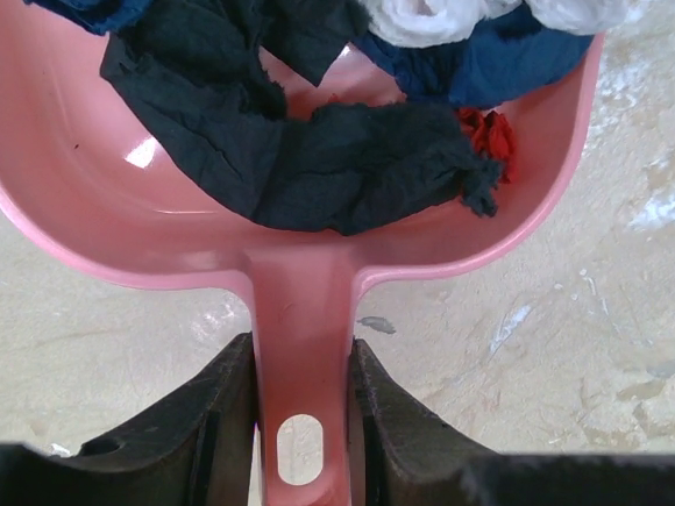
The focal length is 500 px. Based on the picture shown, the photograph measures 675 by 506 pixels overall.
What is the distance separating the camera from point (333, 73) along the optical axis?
13.4cm

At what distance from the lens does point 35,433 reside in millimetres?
206

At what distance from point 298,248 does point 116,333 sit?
105 mm

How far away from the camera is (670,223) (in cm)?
18.0

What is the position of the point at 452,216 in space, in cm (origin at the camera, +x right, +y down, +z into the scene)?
(3.1, -1.0, 13.7)

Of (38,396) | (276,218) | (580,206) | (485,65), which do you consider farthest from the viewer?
(38,396)

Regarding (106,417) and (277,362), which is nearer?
(277,362)

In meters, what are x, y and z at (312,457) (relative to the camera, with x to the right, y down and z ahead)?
(-0.011, 0.087, 0.211)

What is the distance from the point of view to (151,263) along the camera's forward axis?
12.1cm

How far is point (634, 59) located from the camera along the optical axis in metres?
0.16

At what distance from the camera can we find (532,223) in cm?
12.3

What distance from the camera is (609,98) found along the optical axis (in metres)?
0.17

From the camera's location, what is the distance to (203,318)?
0.622 ft

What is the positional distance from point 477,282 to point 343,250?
78 millimetres

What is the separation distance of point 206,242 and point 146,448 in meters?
0.07

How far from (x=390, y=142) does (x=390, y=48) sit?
2.2 centimetres

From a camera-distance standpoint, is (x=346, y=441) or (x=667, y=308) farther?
(x=667, y=308)

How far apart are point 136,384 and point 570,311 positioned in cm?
17.3

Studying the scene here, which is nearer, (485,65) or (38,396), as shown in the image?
(485,65)

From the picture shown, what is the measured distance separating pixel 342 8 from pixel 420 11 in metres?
0.03

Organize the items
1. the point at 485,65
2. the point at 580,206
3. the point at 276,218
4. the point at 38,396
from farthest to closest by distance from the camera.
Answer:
the point at 38,396
the point at 580,206
the point at 276,218
the point at 485,65

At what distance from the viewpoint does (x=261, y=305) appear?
0.12 m

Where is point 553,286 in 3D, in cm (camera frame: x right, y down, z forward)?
(8.1, 1.3, 18.8)
